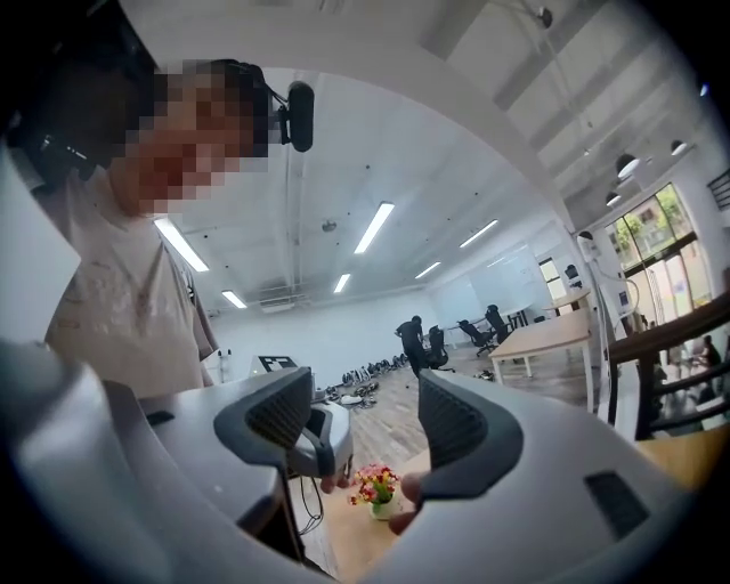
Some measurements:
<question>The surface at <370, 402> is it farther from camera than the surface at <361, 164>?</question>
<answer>Yes.</answer>
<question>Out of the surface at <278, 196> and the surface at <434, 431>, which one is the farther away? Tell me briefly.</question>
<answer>The surface at <278, 196>, it's more distant.</answer>
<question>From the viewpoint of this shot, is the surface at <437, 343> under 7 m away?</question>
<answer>Yes.</answer>
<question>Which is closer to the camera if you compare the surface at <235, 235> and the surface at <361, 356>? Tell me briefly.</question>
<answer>Looks like the surface at <235, 235>.</answer>
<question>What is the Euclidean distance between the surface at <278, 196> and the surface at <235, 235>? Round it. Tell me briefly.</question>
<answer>About 1.2 m.</answer>
